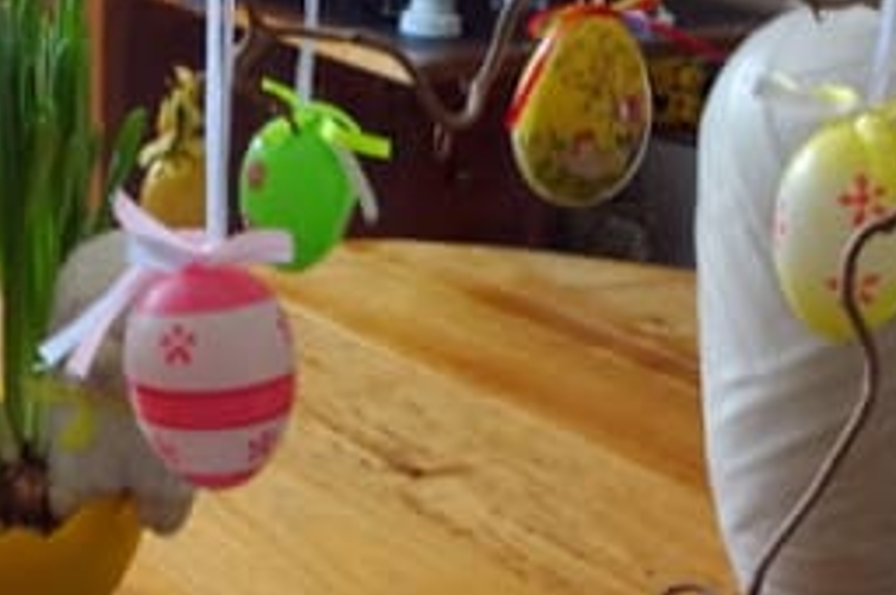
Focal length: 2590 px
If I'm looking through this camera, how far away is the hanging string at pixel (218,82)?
663 millimeters
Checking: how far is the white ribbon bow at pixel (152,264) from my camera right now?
699 millimeters
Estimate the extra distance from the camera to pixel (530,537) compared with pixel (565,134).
277 millimeters
